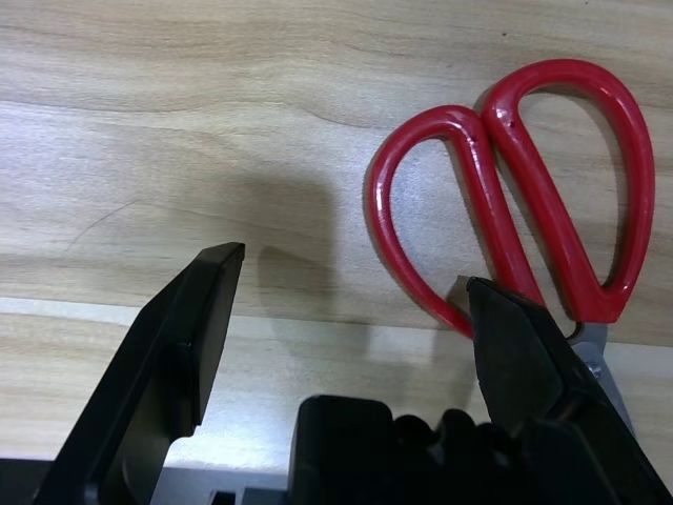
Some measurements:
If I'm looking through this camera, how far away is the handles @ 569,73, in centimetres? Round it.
Depth: 12 centimetres.
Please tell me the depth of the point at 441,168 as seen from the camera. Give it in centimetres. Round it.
About 13 centimetres from the camera.
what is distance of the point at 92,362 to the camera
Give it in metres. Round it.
I'd say 0.13 metres.
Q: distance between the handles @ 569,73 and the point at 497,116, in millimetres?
Looks like 23 millimetres.
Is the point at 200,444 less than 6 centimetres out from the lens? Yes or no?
No.
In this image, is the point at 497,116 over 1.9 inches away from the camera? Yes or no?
Yes.
